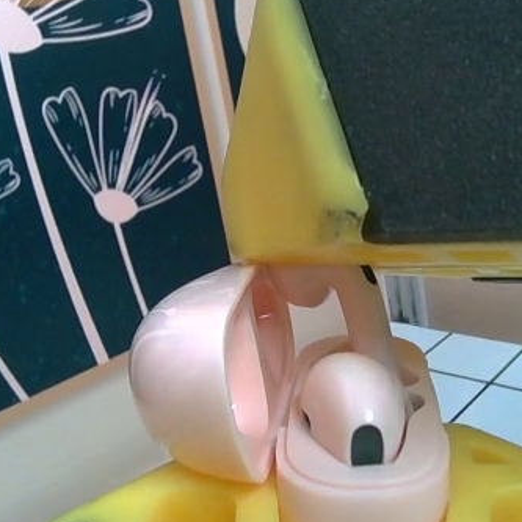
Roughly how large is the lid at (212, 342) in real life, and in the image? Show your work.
Actual size: about 2.5 cm
Edges: (203, 472), (218, 272)
Apparent size = sqrt((218 - 203)^2 + (472 - 272)^2) = 201 px
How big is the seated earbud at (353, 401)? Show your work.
Actual size: about 1.3 cm
Edges: (353, 353), (353, 464)
Apparent size = 464 - 353 = 111 px
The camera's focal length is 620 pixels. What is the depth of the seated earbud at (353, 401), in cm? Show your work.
Distance from the camera = focal length * actual size / apparent size = 620 * 1.3 / 111 = 7.3 cm
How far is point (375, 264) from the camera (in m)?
0.083
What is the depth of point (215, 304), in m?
0.074
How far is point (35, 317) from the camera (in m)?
0.512
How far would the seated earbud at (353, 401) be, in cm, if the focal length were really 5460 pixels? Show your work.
Distance from the camera = focal length * actual size / apparent size = 5460 * 1.3 / 111 = 63.9 cm
